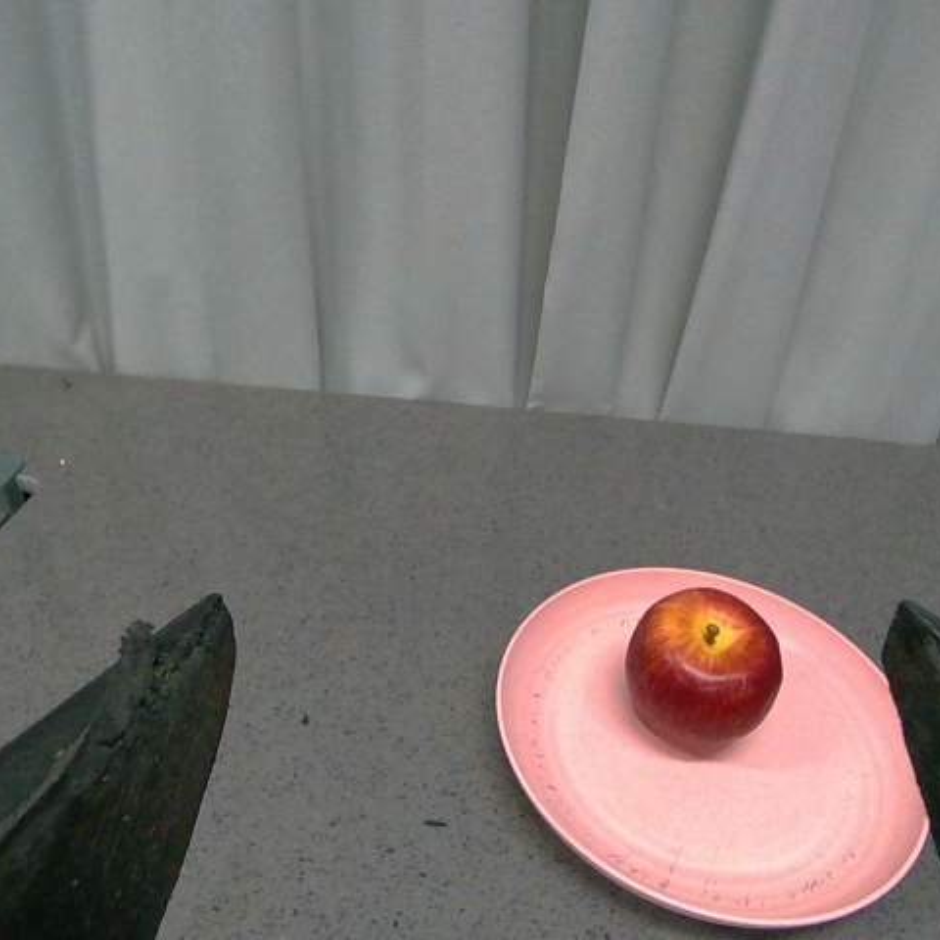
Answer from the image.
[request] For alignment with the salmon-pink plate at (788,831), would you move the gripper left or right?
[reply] Right.
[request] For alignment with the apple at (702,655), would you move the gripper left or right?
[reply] Right.
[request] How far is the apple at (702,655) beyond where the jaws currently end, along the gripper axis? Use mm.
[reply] 218mm.
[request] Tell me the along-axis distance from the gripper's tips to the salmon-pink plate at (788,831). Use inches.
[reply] 7in.
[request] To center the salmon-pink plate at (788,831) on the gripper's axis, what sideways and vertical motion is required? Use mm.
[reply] 143mm to the right, then 276mm down.
